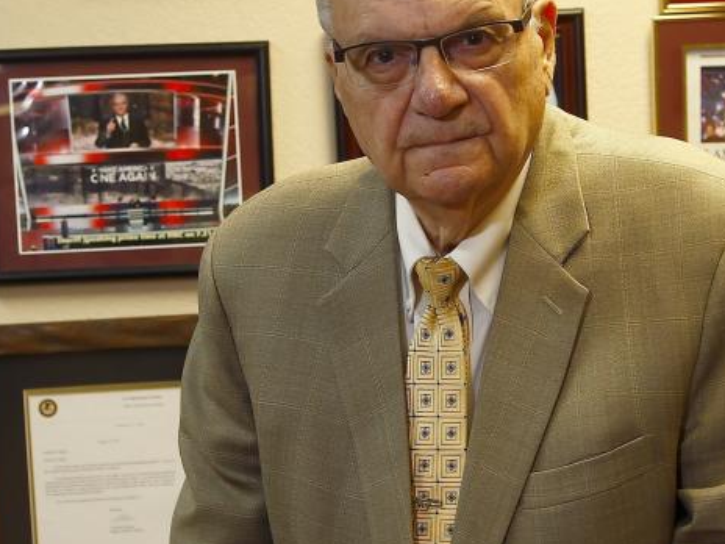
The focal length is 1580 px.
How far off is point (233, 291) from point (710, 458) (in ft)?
1.57

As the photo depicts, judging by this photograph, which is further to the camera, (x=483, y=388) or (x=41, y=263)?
(x=41, y=263)

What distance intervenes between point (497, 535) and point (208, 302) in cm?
39

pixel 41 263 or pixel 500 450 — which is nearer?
pixel 500 450

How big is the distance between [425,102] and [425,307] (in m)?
0.21

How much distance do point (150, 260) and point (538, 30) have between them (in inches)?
41.3

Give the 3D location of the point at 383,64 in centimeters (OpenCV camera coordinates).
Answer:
(2, -17, 132)

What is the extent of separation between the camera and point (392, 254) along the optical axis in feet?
4.76

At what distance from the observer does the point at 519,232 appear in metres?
1.40

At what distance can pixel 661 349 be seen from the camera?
134 cm

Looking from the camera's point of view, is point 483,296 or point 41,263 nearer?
point 483,296

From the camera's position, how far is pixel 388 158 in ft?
4.41

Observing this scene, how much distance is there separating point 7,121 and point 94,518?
0.58m

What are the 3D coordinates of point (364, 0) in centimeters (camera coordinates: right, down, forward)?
(0, -22, 130)

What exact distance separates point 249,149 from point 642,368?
107 cm

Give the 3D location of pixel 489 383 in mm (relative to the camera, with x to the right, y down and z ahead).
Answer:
(110, 97, 1360)

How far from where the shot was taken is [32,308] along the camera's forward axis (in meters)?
2.29

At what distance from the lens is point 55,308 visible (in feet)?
7.53

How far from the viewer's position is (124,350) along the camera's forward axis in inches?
90.0

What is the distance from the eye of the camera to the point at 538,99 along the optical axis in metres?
1.37

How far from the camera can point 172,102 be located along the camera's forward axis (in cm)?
229
